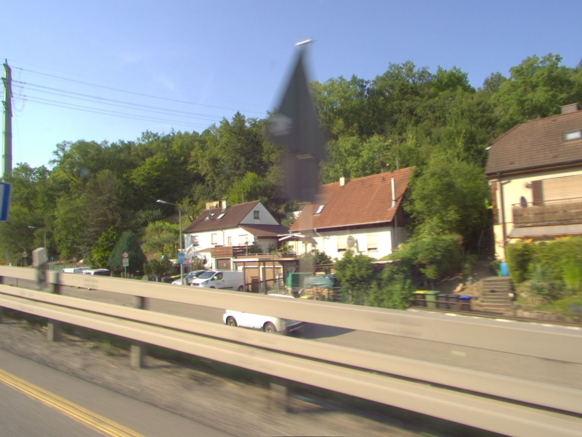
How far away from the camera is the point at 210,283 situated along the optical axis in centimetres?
2983

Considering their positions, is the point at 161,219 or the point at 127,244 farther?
the point at 161,219

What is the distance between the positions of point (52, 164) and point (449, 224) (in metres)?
86.5

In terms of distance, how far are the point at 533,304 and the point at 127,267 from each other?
3613cm

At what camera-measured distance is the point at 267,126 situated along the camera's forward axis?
288 cm

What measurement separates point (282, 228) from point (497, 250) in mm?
25392

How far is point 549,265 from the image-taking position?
1620cm

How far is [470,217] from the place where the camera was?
26796 mm

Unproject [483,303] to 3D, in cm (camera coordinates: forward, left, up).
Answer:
(1712, -950, -399)

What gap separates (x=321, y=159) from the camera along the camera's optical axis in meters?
3.65

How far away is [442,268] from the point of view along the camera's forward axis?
1957 centimetres

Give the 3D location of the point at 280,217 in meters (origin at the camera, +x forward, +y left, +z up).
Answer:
(53.95, 1.58, 0.08)

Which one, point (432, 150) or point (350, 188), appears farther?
point (432, 150)

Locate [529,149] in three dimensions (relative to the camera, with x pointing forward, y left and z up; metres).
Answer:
(20.92, -14.33, 3.98)

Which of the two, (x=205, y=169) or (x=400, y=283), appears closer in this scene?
(x=400, y=283)

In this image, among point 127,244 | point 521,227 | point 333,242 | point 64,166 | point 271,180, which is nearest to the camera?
point 521,227

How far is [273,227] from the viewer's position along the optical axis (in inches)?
1701

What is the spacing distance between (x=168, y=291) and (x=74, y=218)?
154 ft

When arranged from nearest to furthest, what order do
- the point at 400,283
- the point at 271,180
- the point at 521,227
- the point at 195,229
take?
the point at 400,283 → the point at 521,227 → the point at 195,229 → the point at 271,180

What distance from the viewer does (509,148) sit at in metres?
22.0

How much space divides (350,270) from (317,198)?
15.9m

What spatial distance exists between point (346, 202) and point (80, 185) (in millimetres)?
70416

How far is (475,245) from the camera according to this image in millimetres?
28088
